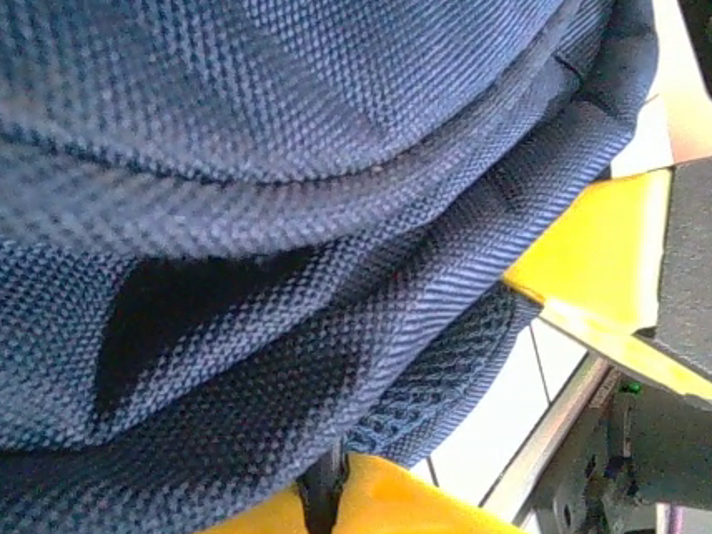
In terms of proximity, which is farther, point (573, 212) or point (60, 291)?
point (573, 212)

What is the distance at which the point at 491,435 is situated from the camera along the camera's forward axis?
281 millimetres

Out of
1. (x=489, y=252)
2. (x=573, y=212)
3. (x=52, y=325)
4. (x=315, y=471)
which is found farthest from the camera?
(x=573, y=212)

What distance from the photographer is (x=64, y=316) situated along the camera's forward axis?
0.207 ft

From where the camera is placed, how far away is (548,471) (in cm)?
31.7

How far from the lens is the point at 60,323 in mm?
63

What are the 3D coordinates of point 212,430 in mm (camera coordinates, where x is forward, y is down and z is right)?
(70, 18, -16)

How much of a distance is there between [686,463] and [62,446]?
344mm

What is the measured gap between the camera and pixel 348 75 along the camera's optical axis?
75 mm

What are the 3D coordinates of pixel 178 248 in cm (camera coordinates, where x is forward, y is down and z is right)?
(6.3, -0.2, -1.7)

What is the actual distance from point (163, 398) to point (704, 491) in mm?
338

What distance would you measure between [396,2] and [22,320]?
5.6 centimetres

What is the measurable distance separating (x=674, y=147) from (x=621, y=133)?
1.698 feet

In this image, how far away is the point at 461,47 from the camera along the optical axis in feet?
0.29

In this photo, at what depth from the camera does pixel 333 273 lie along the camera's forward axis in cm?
8.0

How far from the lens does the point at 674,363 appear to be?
147 mm

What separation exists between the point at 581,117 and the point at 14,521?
0.11 metres

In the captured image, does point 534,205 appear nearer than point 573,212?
Yes

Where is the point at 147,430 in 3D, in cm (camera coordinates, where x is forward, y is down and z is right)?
(6.8, 1.7, -2.2)

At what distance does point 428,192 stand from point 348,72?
0.02m

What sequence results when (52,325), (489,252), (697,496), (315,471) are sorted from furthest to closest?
(697,496) > (489,252) > (315,471) > (52,325)

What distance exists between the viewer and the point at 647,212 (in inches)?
5.47

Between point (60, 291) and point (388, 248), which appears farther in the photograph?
point (388, 248)
